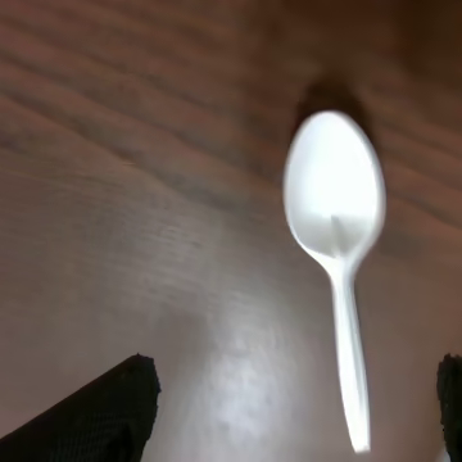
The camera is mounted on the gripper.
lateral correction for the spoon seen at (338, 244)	Right
